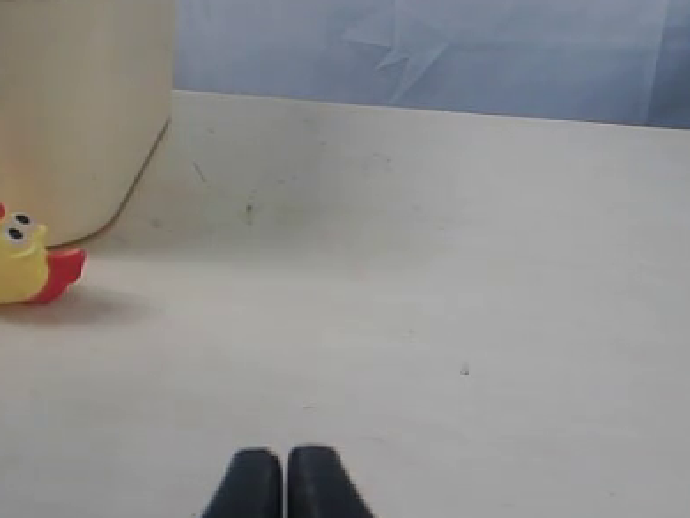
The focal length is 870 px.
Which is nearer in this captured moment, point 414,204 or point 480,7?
point 414,204

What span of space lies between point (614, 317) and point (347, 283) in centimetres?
14.4

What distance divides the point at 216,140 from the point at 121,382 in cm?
26.6

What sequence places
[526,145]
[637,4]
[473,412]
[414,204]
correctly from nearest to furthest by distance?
[473,412]
[414,204]
[526,145]
[637,4]

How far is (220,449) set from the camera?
0.375 m

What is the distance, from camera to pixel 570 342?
460mm

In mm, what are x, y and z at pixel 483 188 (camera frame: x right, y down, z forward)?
(93, -48, 597)

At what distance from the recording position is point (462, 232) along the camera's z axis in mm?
546

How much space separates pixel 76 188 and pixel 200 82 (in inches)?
15.62

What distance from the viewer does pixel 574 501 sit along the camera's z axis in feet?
1.212

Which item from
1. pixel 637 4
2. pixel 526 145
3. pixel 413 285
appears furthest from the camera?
pixel 637 4

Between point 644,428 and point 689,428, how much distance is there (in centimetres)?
2.1

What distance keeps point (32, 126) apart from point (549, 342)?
28.4cm

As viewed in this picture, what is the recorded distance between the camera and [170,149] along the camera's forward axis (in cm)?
60.9

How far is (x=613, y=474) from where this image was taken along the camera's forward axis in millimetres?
384

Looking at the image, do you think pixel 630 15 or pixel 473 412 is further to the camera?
pixel 630 15

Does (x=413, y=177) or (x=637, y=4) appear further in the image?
(x=637, y=4)

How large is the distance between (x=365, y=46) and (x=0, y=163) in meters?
0.441

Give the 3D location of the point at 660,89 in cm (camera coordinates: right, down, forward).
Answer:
(27.6, -14.9, 79.6)

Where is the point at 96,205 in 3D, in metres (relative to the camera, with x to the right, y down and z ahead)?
(-0.141, -0.030, 0.488)

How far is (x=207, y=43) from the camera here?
817mm

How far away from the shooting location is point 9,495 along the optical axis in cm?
34.5

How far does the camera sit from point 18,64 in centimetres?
40.2
